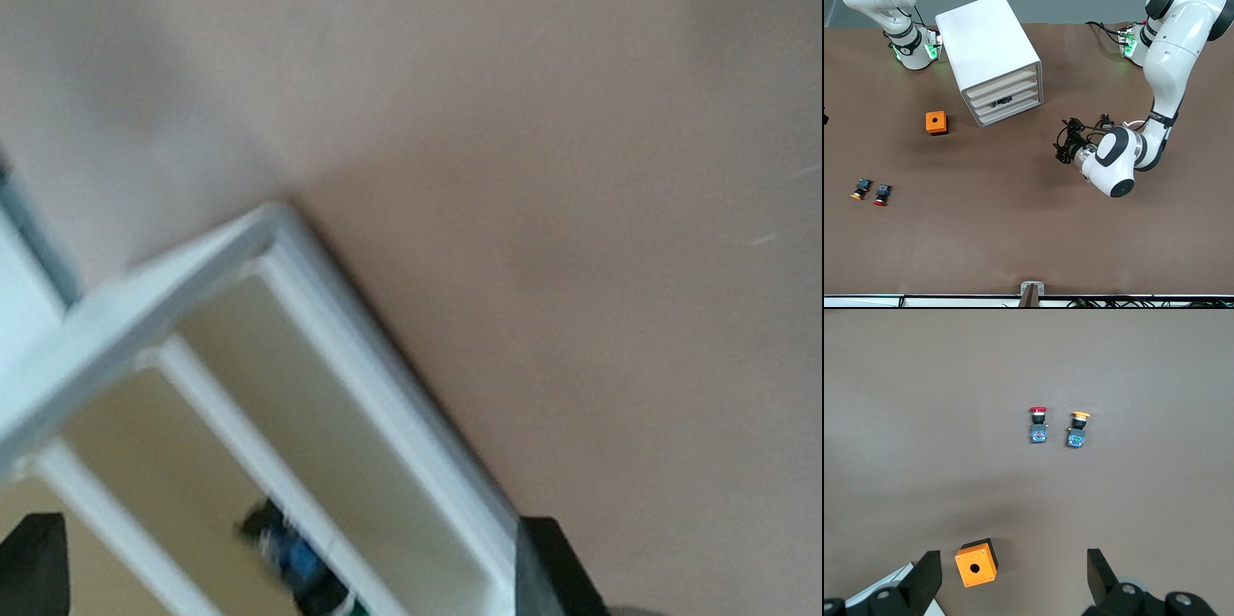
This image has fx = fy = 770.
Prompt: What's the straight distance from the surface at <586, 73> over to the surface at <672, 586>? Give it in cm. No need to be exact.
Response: Close to 27 cm.

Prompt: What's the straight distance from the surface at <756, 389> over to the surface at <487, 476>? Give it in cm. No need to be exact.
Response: Close to 20 cm.

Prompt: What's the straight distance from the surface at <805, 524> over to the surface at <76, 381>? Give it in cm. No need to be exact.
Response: Close to 28 cm.

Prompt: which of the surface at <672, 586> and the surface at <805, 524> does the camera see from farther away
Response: The surface at <672, 586> is the more distant one.

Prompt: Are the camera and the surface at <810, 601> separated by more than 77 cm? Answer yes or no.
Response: no

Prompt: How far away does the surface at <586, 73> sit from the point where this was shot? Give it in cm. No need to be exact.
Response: It's 22 cm away.

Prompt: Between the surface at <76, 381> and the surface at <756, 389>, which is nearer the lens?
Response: The surface at <756, 389> is nearer the lens.

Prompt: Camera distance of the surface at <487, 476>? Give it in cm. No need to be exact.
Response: About 44 cm.

